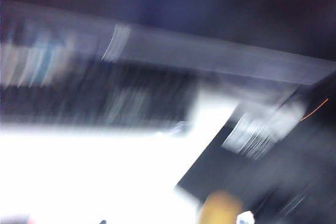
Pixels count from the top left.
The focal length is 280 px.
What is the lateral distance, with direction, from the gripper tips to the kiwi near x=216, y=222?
right: 2.6 centimetres

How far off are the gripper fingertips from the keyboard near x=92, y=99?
40.0 centimetres

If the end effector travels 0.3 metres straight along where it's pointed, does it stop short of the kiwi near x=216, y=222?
no

